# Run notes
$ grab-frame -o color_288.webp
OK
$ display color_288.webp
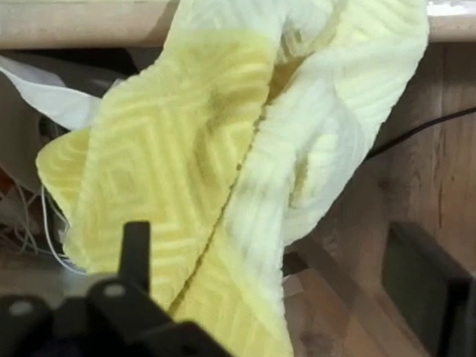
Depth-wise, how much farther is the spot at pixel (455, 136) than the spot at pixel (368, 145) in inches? 35.1 in
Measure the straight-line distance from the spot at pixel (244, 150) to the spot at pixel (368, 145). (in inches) 4.5 in
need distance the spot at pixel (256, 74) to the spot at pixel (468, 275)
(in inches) 7.6 in
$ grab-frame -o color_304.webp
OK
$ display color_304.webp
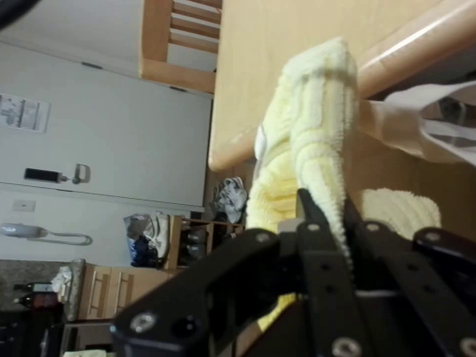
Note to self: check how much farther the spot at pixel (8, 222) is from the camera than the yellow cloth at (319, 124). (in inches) 80.6 in
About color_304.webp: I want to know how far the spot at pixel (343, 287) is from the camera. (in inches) 3.5 in
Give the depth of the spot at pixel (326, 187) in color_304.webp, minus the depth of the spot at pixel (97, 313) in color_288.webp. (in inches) 1.4 in
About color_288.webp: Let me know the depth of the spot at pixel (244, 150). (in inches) 11.9 in
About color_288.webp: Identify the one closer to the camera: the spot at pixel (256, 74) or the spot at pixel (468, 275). the spot at pixel (468, 275)
